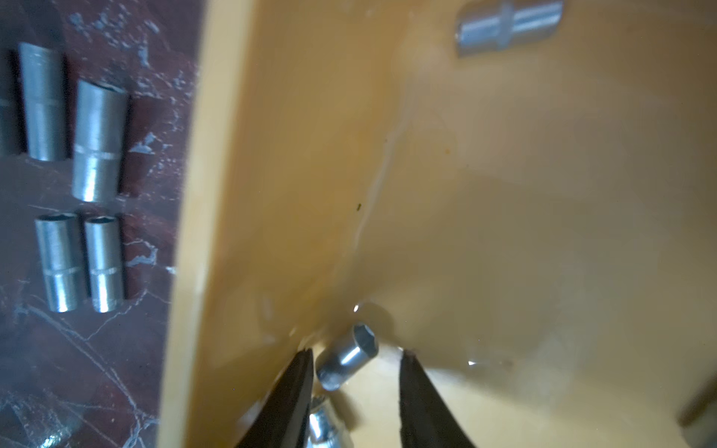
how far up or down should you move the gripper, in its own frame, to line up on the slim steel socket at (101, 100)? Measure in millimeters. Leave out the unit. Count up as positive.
+83
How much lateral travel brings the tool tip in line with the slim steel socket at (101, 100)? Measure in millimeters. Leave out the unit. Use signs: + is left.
+102
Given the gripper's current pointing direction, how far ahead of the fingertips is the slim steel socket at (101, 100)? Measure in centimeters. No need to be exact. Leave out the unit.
5
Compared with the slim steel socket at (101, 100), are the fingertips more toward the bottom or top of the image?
bottom
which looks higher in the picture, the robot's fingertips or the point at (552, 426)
the robot's fingertips
